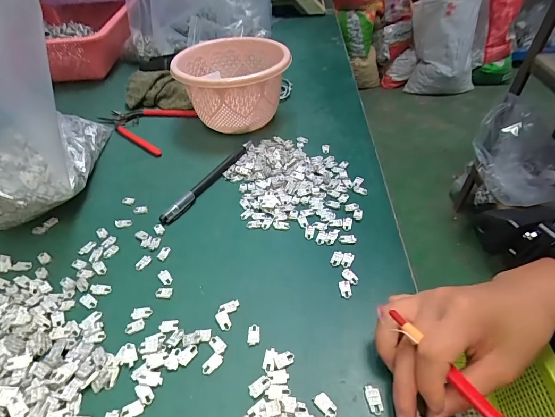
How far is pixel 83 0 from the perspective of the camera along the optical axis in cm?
73.1

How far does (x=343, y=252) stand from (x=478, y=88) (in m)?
2.52

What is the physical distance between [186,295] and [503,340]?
221 millimetres

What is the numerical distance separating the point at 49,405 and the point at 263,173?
0.27 meters

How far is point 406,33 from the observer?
2.27m

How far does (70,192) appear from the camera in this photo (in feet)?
1.08

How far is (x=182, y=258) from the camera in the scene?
0.30 meters

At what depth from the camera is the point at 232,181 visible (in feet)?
1.25

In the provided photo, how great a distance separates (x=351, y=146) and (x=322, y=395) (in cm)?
29.1

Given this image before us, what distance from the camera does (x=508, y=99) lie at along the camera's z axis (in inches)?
39.76

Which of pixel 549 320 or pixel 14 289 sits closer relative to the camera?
pixel 549 320

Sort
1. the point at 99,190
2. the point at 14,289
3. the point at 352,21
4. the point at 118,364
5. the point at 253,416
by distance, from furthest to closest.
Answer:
the point at 352,21
the point at 99,190
the point at 14,289
the point at 118,364
the point at 253,416

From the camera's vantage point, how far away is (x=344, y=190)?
0.35 metres

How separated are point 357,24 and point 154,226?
210.6 cm

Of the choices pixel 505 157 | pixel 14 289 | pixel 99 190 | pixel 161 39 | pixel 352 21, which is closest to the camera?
pixel 14 289

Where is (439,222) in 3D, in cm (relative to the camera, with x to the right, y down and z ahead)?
(66.5, 5.8, 136.0)

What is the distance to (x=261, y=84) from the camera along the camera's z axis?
383mm

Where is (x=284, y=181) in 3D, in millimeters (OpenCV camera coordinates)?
(8, -30, 363)

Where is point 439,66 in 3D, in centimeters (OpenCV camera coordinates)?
(103.5, -90.6, 211.7)

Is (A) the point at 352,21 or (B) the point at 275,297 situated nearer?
(B) the point at 275,297

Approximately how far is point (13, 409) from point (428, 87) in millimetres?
2519

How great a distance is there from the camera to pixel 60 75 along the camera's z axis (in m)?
0.59

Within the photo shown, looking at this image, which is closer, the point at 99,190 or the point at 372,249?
the point at 372,249
